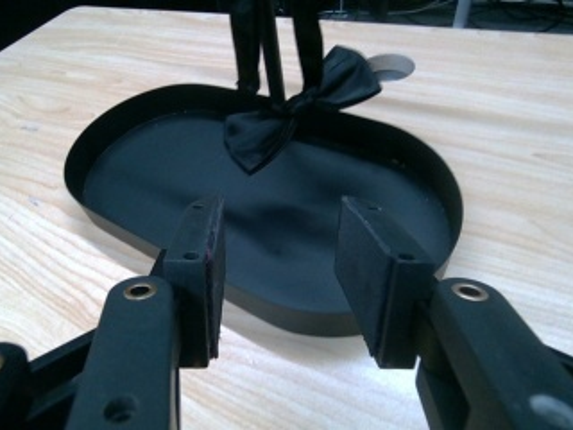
How far do you reckon the surface at <326, 391> is from the surface at <434, 378>?
Options: 19.9 centimetres | 29.0 centimetres | 13.7 centimetres
=> 13.7 centimetres
How far do you reckon the surface at <163, 153> is from the surface at <357, 88>?
Options: 10.5 centimetres | 17.8 centimetres
=> 17.8 centimetres
How far do you reckon the surface at <264, 375> is from the surface at <557, 72>?
Options: 33.8 centimetres | 149.2 centimetres | 16.1 centimetres | 71.0 centimetres
=> 33.8 centimetres
